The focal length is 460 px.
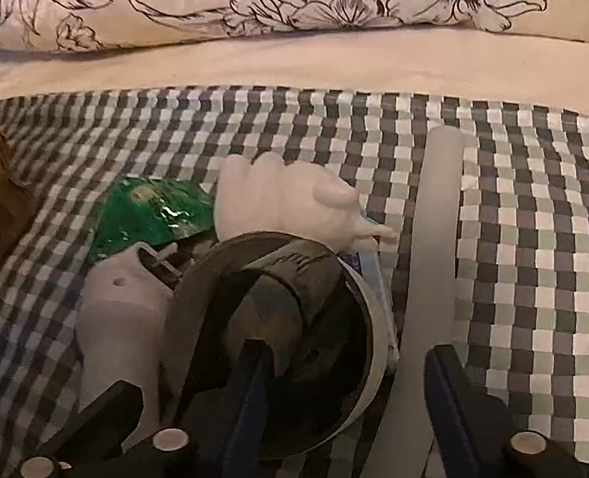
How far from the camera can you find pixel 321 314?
141mm

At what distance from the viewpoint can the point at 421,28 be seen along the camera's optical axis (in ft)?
1.128

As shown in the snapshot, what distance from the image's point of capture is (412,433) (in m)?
0.161

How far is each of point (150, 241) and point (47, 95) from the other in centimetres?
25.2

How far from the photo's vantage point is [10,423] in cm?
18.9

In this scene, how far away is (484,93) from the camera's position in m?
0.275

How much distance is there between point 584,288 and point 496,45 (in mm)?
224

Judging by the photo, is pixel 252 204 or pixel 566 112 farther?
pixel 566 112

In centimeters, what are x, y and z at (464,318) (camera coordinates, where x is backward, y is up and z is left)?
(-18.8, -3.5, -7.3)

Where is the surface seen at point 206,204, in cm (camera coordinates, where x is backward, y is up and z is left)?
(-23.0, 1.7, 4.4)

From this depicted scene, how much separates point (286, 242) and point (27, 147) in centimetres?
28.8

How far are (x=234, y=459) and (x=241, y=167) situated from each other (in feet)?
0.485

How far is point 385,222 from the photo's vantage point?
22.4cm

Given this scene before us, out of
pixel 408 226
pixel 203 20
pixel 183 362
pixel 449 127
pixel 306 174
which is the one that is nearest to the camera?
pixel 183 362

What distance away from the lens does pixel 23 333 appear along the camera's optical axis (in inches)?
8.78

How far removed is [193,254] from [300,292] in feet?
0.316

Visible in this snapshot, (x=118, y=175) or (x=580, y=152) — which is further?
(x=118, y=175)

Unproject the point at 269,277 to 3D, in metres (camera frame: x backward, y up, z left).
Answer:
(-0.142, -0.012, 0.008)

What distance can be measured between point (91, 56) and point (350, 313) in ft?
1.350

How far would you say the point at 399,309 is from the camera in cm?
19.7

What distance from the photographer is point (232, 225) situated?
0.649 ft

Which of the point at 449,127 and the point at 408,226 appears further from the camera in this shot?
the point at 449,127

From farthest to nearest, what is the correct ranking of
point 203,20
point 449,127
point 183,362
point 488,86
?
1. point 203,20
2. point 488,86
3. point 449,127
4. point 183,362
